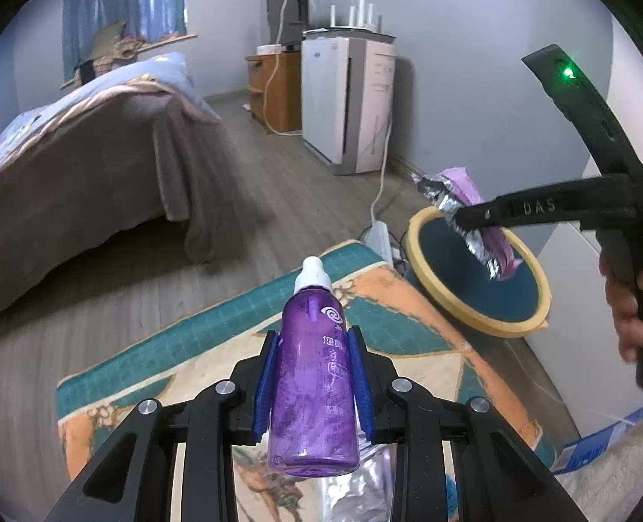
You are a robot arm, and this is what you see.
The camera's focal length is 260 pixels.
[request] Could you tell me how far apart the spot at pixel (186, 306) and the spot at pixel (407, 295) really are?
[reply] 50.8 cm
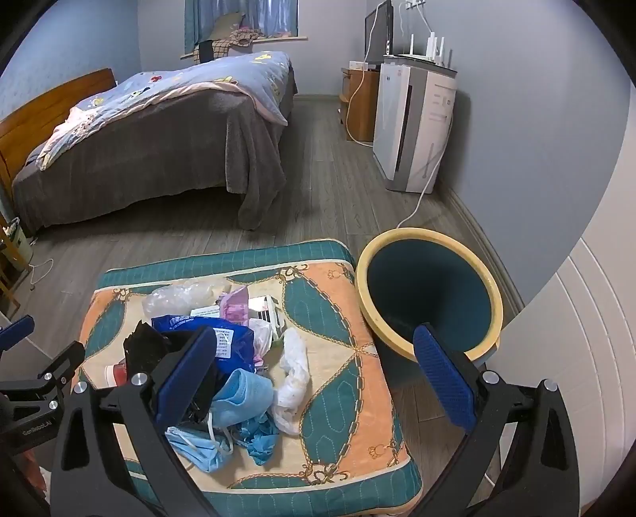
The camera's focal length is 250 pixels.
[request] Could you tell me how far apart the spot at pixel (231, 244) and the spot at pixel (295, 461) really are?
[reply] 69.1 cm
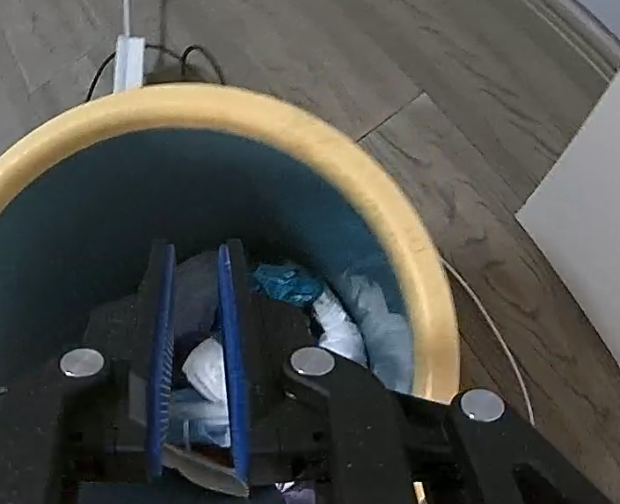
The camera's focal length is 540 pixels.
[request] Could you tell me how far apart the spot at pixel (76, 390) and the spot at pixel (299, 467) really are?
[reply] 3.5 cm
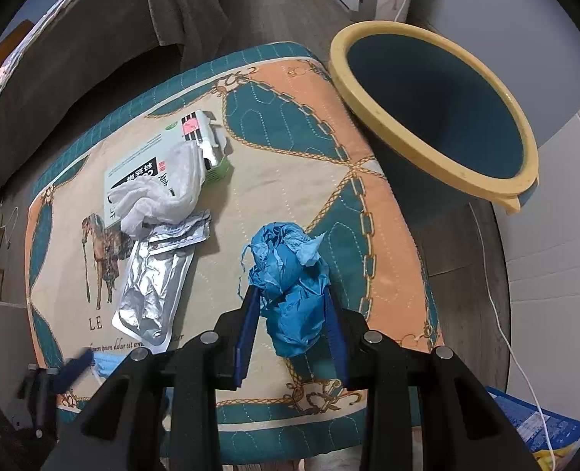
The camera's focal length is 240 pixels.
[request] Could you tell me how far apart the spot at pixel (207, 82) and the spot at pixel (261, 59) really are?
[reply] 6.6 cm
